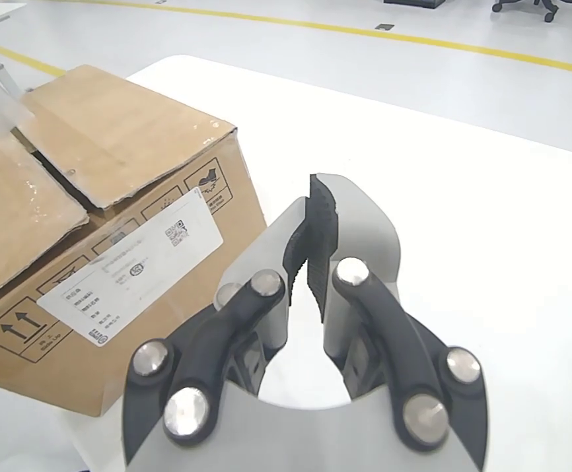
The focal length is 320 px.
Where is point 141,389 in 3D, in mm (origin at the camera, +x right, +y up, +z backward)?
(-31, -32, -73)

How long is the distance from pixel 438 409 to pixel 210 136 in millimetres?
242

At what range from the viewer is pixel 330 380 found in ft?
0.94

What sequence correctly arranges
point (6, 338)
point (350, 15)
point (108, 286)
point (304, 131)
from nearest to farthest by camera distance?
point (6, 338)
point (108, 286)
point (304, 131)
point (350, 15)

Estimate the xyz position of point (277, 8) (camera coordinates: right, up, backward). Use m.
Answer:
(-0.103, 2.069, -2.669)

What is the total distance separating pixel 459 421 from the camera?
2.48 inches

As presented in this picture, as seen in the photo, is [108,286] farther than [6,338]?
Yes

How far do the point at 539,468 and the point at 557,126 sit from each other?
63.89 inches

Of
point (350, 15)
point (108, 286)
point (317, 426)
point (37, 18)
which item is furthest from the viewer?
point (37, 18)

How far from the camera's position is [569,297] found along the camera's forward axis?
27.9 cm

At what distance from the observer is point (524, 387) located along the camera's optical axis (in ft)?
0.82

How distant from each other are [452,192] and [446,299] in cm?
14.7

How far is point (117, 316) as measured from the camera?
267 millimetres

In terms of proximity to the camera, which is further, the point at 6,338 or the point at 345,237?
the point at 6,338

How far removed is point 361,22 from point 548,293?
2.62 meters

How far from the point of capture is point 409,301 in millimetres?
313

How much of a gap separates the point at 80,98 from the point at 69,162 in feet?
0.41

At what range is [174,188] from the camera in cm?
24.3

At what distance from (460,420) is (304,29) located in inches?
109.45

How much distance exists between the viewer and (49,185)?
242 mm

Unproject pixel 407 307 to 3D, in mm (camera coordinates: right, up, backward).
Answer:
(117, -70, -310)

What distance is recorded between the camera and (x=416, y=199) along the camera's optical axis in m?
0.38

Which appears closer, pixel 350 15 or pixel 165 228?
pixel 165 228
